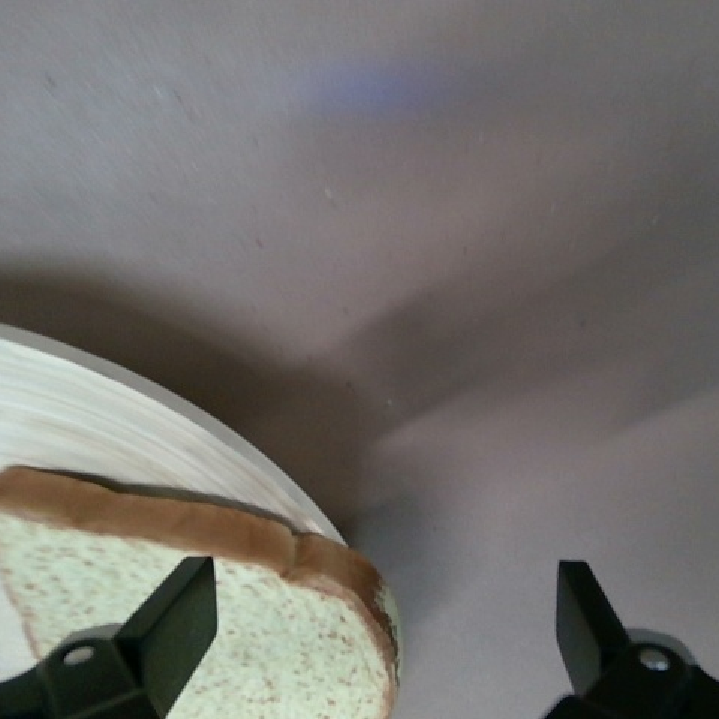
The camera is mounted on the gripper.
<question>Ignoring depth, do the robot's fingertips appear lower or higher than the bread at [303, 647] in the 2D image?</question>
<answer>higher</answer>
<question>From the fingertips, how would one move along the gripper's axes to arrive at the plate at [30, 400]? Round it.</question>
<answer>4 inches to the left, 2 inches up, 1 inch forward</answer>
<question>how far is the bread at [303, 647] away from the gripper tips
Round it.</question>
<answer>2 inches</answer>
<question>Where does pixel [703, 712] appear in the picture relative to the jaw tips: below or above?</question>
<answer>below</answer>
